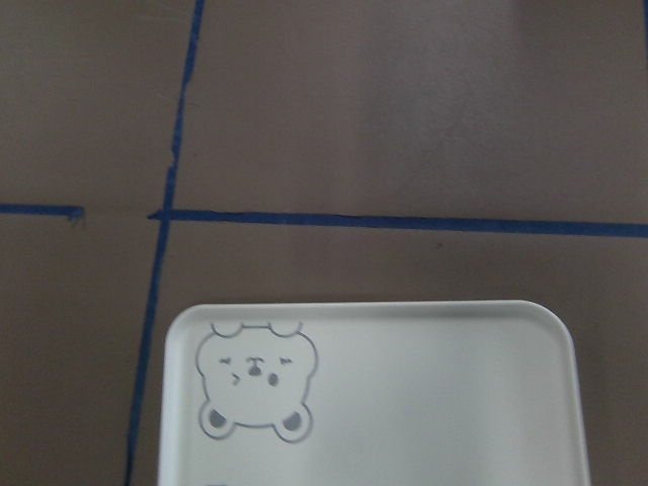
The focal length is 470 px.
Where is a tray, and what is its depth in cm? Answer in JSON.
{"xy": [383, 394], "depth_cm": 34.5}
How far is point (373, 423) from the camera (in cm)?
34.2
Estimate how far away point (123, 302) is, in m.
0.39
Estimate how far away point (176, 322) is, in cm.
38.0
